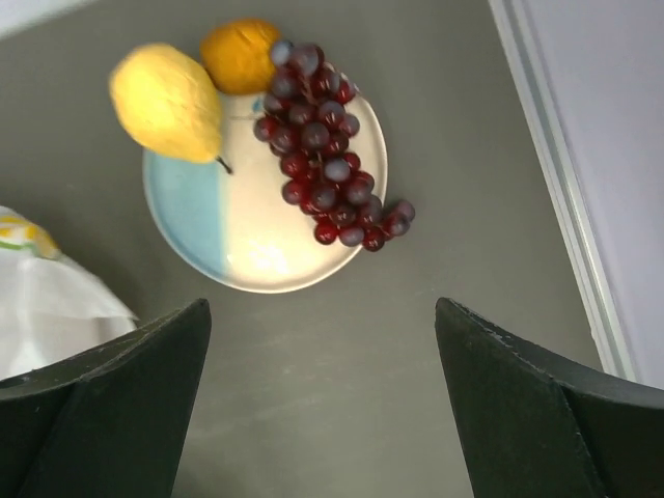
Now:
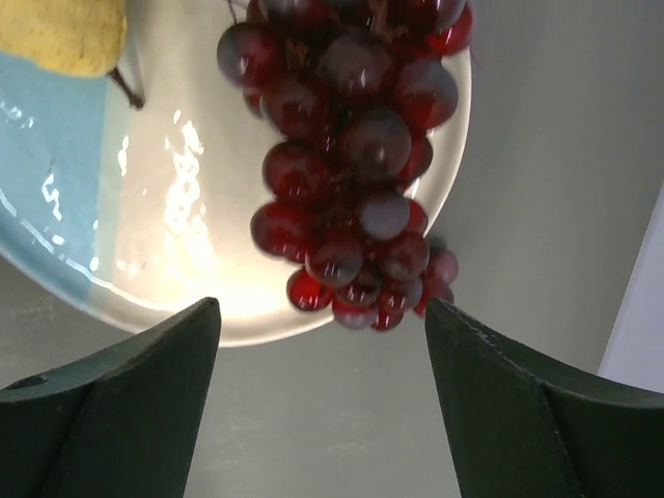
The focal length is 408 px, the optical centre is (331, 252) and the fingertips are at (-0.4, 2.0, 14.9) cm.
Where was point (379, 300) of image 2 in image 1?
[358, 221]
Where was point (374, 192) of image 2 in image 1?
[327, 159]
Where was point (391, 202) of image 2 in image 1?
[336, 160]
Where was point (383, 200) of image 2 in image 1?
[332, 161]
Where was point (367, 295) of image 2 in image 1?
[347, 216]
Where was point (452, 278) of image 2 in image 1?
[412, 215]
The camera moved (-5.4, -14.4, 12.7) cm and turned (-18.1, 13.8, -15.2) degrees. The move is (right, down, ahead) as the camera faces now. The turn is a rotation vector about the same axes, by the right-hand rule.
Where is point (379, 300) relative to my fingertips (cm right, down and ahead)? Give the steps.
Same point in image 1: (358, 221)
Lens distortion: small
Without the rotation = (358, 221) rotated by (18.1, -13.8, 15.2) degrees = (284, 79)
Shift in y = 79 - 300 = -221 px
Pixels from centre = 79 - 252 = -173 px
Depth = (focal length * move down - pixels from centre * move ahead) / shift = (408 * (-14.4) - (-173) * 12.7) / (-221) = (-5875.2 - (-2197.1)) / (-221) = -3678.1 / (-221) = 16.6 cm
Right of the camera = (x - centre x) * depth / focal length = (379 - 331) * 16.6 / 408 = 2.0 cm
Down from the camera = (y - centre y) * depth / focal length = (300 - 252) * 16.6 / 408 = 2.0 cm
From the fingertips = (right, down, depth) - fingertips = (2.0, 2.0, 16.6) - (-0.4, 2.0, 14.9) = (2.4, 0.0, 1.7) cm
Would closing now pinch that exact spot? maybe
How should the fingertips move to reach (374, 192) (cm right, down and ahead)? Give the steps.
Same point in image 1: (327, 159)
Lens distortion: small
Without the rotation = (327, 159) rotated by (18.1, -13.8, 15.2) degrees = (268, -8)
Shift in y = -8 - 192 = -200 px
Pixels from centre = -8 - 252 = -260 px
Depth = (focal length * move down - pixels from centre * move ahead) / shift = (408 * (-14.4) - (-260) * 12.7) / (-200) = (-5875.2 - (-3302)) / (-200) = -2573.2 / (-200) = 12.9 cm
Right of the camera = (x - centre x) * depth / focal length = (374 - 331) * 12.9 / 408 = 1.4 cm
Down from the camera = (y - centre y) * depth / focal length = (192 - 252) * 12.9 / 408 = -1.9 cm
From the fingertips = (right, down, depth) - fingertips = (1.4, -1.9, 12.9) - (-0.4, 2.0, 14.9) = (1.8, -3.9, -2.0) cm
Would closing now pinch that exact spot? no
